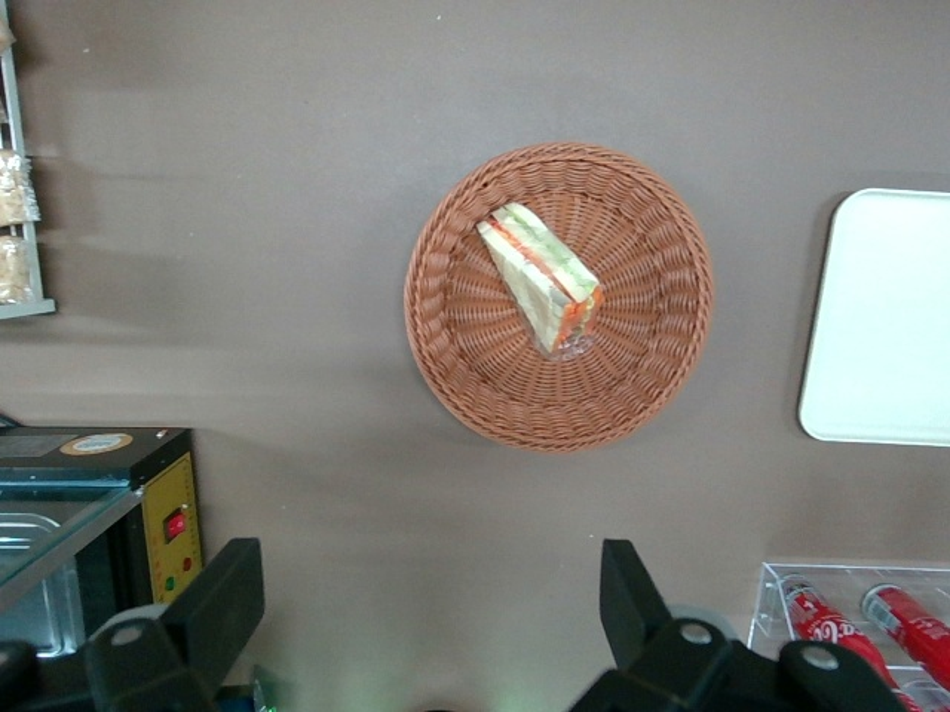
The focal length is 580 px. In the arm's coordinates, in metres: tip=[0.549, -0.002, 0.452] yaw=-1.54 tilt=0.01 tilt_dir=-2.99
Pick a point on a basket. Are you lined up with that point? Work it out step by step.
Basket: pixel (447, 328)
Spot straight below the gripper: (464, 339)
Offset right in the picture ≈ -0.017 m
Offset up in the picture ≈ 0.013 m
Picture right, in the arm's axes = (cos(yaw), sin(yaw)) = (cos(-1.54), sin(-1.54)) = (0.031, -1.000)
Picture up, in the arm's axes = (-sin(yaw), cos(yaw)) = (1.000, 0.031)
Move = offset right × picture right + offset up × picture up = -0.017 × (0.031, -1.000) + 0.013 × (1.000, 0.031) = (0.012, 0.017) m
Goal = tip + move = (0.549, -0.002) + (0.012, 0.017) = (0.561, 0.015) m
Length of the move = √(0.012² + 0.017²) = 0.021 m
Lined up (within 0.02 m)? 0.021 ≥ 0.02, so no
